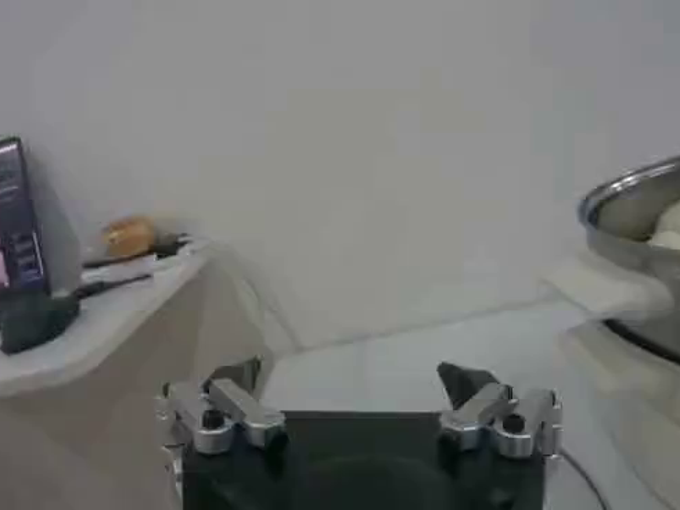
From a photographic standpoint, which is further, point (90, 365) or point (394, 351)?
point (394, 351)

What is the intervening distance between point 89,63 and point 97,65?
1.3 cm

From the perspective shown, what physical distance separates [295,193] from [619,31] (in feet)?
1.534

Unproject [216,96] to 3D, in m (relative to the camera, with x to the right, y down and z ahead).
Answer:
(-0.177, -0.227, 0.653)

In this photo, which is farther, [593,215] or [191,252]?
[191,252]

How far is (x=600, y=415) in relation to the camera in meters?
0.449

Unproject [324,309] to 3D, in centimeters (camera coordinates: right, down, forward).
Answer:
(-2.5, 8.7, 72.4)

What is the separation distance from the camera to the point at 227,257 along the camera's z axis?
71.6 centimetres

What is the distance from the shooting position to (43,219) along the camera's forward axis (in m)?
0.726

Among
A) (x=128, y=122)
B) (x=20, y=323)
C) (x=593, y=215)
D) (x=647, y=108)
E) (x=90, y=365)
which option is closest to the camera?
(x=593, y=215)

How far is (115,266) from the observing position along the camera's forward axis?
0.657m

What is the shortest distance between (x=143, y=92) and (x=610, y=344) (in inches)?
25.90

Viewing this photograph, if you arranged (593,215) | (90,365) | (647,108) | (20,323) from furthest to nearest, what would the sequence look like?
(647,108) → (20,323) → (90,365) → (593,215)

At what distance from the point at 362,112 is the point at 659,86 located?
386mm

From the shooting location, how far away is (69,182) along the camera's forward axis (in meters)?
0.707

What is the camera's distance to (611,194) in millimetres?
406

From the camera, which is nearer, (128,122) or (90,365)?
(90,365)

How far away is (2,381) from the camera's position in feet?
1.336

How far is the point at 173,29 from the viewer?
24.99 inches

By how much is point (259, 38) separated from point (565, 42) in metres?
0.402

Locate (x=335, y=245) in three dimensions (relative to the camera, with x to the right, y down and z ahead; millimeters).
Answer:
(-7, -13, 695)

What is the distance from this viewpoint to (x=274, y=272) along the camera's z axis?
715 mm

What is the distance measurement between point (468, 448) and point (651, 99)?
65.4 cm
